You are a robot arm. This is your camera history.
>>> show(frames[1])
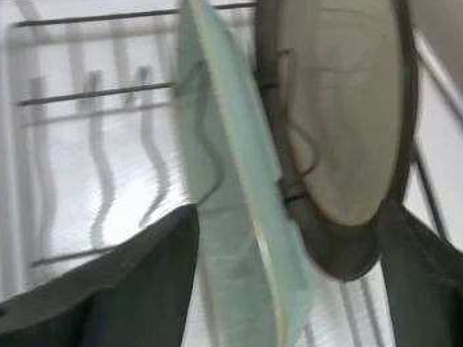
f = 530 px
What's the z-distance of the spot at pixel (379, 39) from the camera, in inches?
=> 8.8 inches
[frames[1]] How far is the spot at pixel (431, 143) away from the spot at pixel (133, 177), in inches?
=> 9.5 inches
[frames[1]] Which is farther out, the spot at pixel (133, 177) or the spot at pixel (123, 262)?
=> The spot at pixel (133, 177)
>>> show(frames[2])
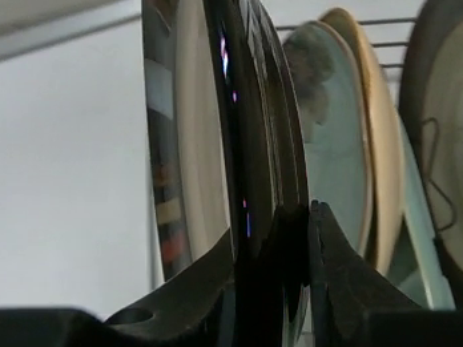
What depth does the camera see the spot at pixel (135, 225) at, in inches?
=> 17.6 inches
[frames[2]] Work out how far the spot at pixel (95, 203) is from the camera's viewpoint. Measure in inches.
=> 18.0 inches
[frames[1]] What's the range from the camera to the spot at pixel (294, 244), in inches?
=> 9.2 inches
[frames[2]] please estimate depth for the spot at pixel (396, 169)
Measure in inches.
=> 10.2 inches
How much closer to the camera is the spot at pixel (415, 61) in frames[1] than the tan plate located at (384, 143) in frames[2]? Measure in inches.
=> 2.1 inches
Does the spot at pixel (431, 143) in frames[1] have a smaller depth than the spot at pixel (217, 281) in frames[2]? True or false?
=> False
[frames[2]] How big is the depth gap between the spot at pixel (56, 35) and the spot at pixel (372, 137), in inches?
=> 10.2 inches
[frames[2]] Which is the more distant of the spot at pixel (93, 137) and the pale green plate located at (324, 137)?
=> The spot at pixel (93, 137)
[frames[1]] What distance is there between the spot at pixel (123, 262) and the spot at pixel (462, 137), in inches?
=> 15.7 inches
